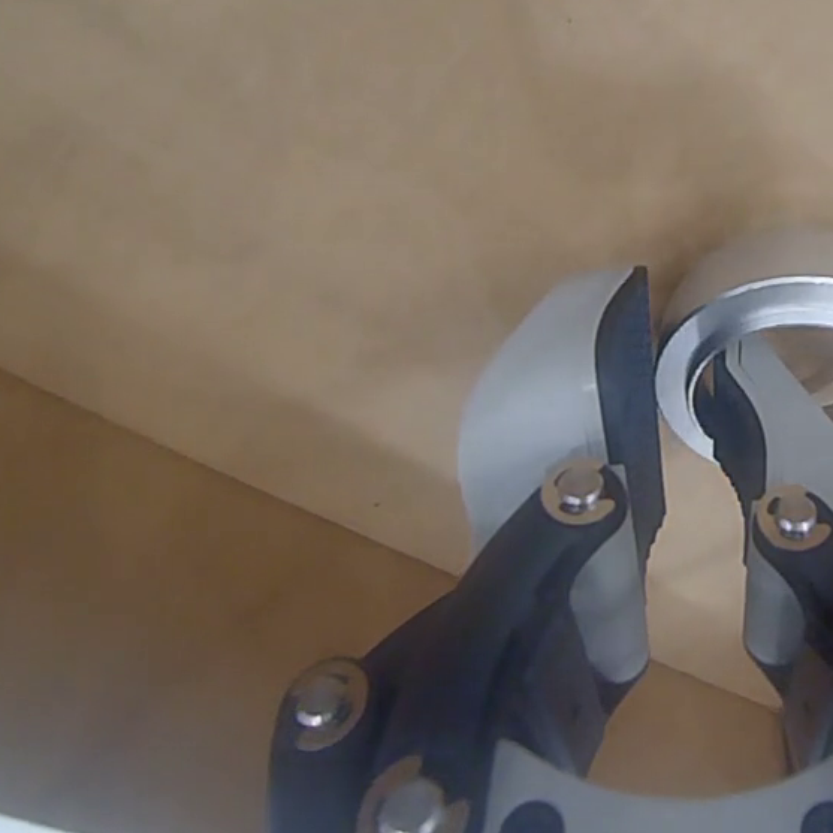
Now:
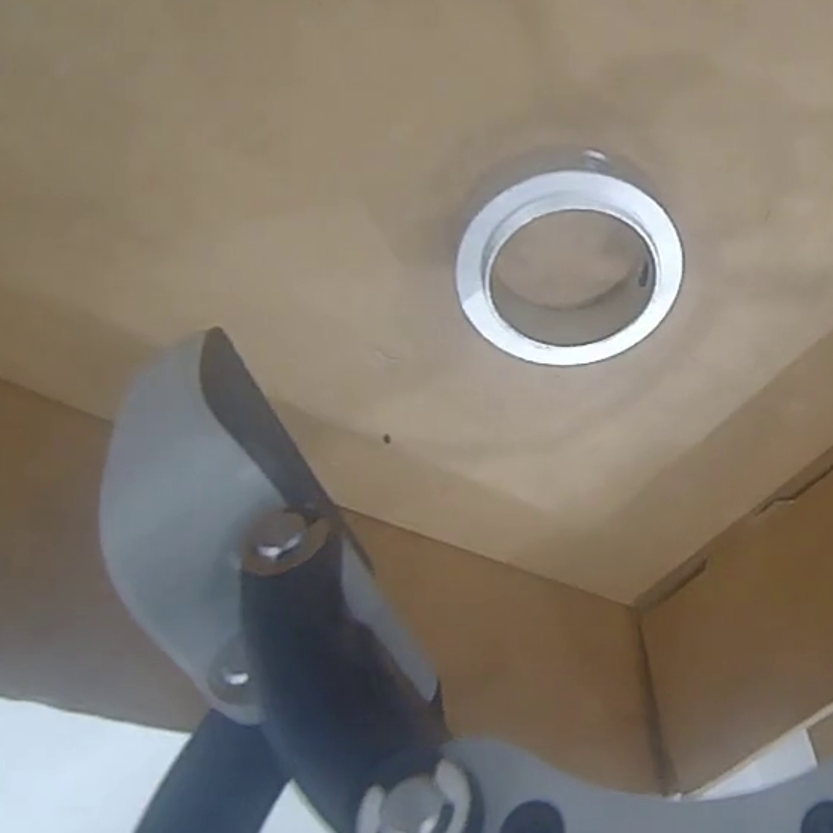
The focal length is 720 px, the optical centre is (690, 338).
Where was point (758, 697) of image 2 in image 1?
out of view
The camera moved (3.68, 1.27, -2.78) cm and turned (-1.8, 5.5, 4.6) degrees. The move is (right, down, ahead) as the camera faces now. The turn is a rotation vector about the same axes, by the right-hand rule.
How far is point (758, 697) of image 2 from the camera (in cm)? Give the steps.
In image 1: out of view, so can't triangulate
Estimated depth ≈ 21.4 cm
